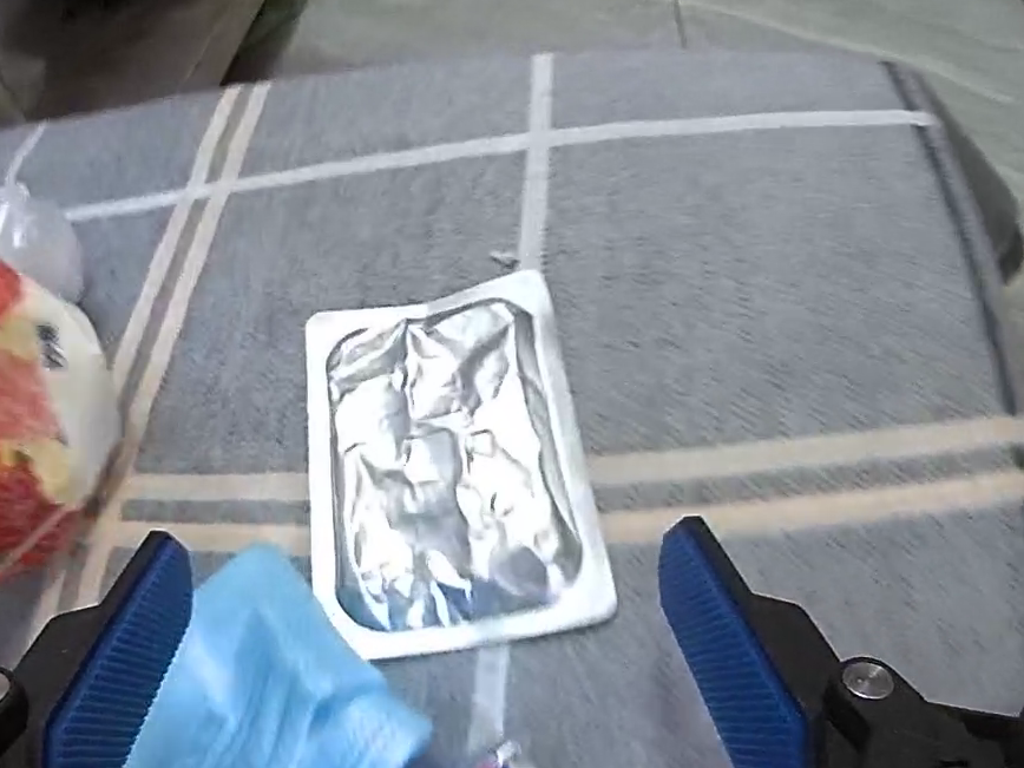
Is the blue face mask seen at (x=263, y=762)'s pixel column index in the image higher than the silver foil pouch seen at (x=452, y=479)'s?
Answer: no
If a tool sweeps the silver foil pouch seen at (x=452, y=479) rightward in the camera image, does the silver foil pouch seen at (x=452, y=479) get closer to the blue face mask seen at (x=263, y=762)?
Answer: no
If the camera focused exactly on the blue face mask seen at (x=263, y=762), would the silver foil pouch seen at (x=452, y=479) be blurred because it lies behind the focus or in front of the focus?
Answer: behind the focus
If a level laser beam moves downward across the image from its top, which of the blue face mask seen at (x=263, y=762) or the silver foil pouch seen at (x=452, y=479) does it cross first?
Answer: the silver foil pouch
